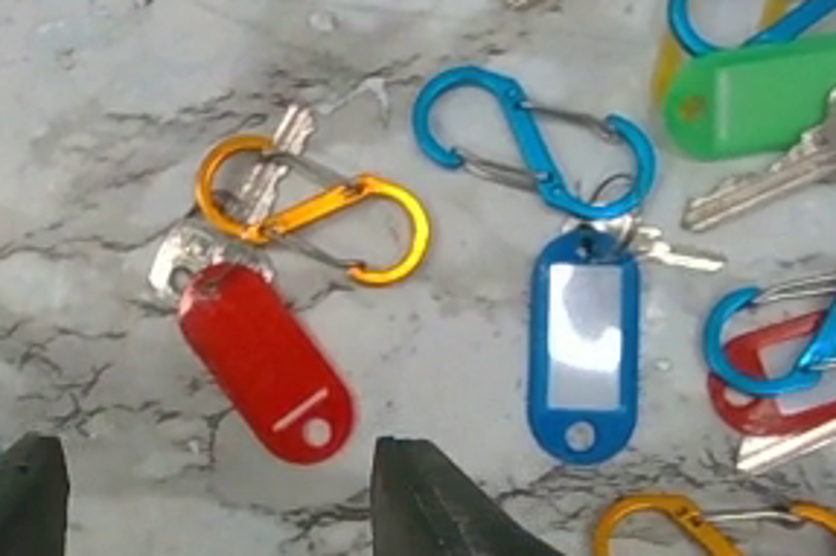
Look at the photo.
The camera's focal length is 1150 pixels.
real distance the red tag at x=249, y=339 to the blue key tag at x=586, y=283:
2.8in.
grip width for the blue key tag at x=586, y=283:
0.8in.
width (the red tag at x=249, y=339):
0.8in.
